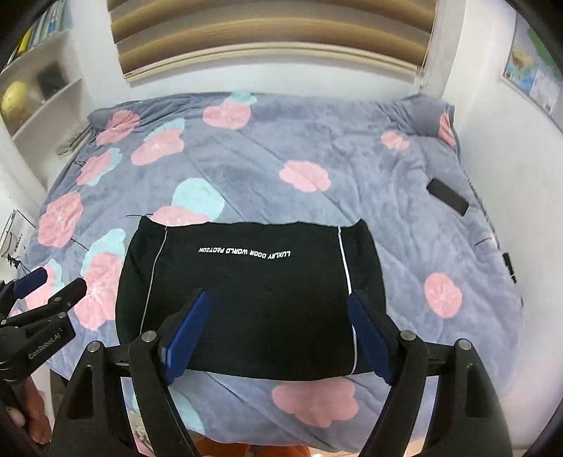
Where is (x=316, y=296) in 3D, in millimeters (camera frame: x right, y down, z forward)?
(59, 102, 342)

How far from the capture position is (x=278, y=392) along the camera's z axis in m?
0.30

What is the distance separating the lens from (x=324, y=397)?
0.972 ft

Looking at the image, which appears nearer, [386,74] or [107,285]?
[107,285]

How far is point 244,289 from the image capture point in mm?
345

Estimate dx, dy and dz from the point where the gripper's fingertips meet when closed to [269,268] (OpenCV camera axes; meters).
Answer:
(-0.021, 0.020, 0.230)

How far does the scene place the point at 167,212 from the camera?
514 mm

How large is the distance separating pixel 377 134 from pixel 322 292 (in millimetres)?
638

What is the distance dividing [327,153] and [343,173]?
96 millimetres

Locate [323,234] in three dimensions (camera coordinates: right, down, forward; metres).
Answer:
(0.081, 0.000, 0.400)

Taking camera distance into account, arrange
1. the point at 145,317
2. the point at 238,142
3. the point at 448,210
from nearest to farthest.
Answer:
the point at 145,317, the point at 448,210, the point at 238,142

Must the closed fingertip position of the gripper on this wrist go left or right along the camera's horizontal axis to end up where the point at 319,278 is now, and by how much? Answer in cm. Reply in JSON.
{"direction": "right", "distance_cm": 6.5}

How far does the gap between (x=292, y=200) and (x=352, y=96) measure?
651 mm

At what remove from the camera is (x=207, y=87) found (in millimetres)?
758

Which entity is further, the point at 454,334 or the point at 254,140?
the point at 254,140

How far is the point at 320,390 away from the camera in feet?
1.00

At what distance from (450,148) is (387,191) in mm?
425

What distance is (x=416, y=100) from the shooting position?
61.4cm

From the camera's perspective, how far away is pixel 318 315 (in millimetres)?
329

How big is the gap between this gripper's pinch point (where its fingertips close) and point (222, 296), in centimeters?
24.2

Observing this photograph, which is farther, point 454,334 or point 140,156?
point 140,156

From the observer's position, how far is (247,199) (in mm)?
539

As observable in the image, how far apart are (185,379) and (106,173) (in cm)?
76.5

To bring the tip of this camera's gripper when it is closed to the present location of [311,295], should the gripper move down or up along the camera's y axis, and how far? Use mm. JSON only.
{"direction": "down", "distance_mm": 64}

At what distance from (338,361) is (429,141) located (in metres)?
0.82

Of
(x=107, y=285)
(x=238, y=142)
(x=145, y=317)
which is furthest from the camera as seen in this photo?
(x=238, y=142)

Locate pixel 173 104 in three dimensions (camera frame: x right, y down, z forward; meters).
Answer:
(-0.480, -0.586, 0.753)
